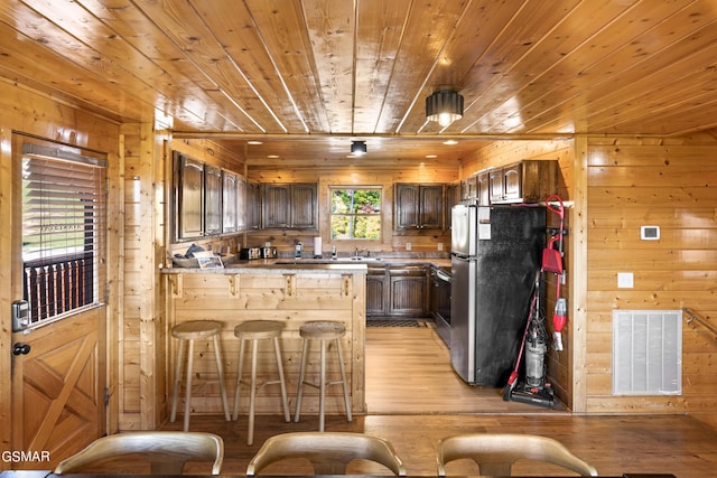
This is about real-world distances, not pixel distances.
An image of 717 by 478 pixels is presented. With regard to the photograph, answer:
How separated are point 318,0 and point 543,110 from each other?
80.1 inches

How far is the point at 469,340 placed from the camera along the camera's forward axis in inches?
167

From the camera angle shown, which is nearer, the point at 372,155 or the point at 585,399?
the point at 585,399

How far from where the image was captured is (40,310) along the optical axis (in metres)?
2.59

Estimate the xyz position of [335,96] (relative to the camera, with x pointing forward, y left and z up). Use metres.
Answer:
(2.78, 0.14, 0.88)

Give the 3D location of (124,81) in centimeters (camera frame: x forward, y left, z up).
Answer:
(246, 127, 86)

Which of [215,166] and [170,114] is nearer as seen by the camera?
[170,114]

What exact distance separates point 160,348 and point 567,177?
3.67 m

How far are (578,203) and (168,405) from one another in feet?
12.4

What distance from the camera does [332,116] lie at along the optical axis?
3330 mm

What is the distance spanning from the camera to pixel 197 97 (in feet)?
9.12

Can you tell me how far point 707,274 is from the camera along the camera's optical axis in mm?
3773

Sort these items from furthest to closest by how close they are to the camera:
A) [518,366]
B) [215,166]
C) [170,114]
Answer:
[215,166]
[518,366]
[170,114]

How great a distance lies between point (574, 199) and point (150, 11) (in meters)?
3.37

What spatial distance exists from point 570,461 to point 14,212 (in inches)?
110

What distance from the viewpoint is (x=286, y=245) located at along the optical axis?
7.29 m

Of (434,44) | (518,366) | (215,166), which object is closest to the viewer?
(434,44)

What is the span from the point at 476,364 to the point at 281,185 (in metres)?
4.21

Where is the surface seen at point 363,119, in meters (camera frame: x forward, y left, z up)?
(3.38, -0.04, 0.90)

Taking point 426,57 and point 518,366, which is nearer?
point 426,57

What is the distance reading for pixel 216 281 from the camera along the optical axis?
3729mm

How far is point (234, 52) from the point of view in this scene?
203 cm

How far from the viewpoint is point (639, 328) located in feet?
12.5
